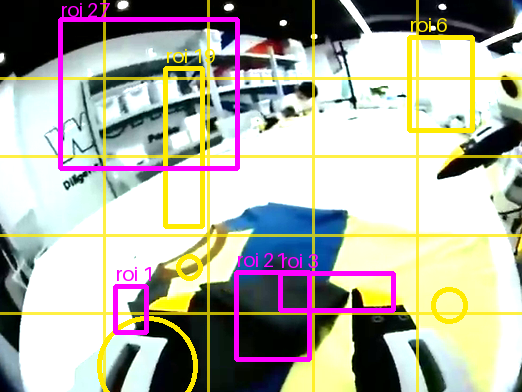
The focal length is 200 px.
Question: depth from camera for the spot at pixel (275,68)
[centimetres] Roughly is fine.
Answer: 301

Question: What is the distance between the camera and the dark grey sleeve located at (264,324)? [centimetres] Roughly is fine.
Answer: 14

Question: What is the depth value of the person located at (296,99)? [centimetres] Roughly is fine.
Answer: 216

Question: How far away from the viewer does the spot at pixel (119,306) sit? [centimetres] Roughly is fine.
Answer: 20

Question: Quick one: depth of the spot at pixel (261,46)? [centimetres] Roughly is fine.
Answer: 362

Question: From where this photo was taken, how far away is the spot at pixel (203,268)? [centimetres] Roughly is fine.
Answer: 25

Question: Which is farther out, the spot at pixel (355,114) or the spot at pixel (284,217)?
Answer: spot at pixel (355,114)

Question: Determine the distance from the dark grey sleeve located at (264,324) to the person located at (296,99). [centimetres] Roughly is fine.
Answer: 242

